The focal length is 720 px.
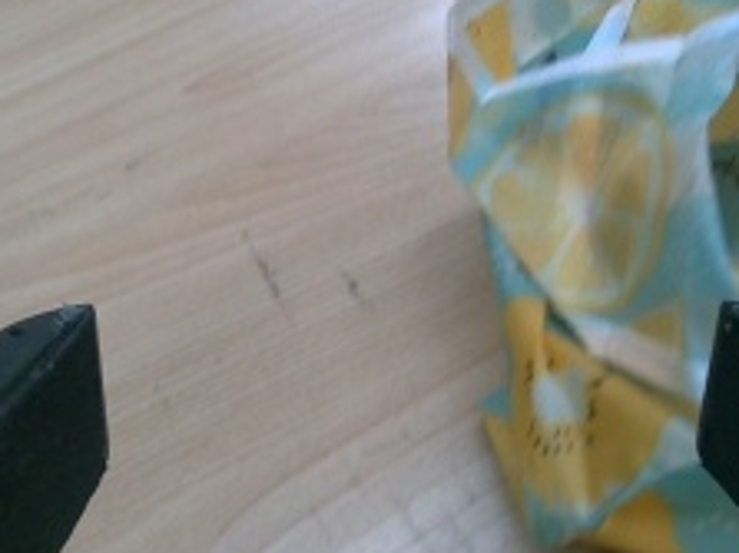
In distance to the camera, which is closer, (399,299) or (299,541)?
(299,541)

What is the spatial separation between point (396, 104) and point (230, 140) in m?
0.060

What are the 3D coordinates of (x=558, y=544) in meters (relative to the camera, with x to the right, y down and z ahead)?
(0.043, 0.061, 0.164)

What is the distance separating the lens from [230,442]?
186mm

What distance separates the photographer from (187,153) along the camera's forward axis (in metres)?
0.252

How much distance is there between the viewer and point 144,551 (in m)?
0.170

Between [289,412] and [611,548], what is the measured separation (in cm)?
8.4

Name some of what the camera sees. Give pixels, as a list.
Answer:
- cloth (647, 213)

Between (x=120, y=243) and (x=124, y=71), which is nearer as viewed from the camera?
(x=120, y=243)

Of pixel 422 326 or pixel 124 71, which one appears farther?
pixel 124 71

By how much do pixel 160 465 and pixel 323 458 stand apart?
0.141 feet

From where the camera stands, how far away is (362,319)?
20.4 cm

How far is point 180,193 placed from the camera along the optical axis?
0.789ft

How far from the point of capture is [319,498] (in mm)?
175

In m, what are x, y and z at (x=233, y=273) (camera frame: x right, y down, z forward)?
(-0.042, -0.001, 0.219)

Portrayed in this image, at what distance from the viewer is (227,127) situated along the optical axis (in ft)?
0.845

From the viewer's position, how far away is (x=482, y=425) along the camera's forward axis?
0.183 metres

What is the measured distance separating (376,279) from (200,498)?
0.079 metres
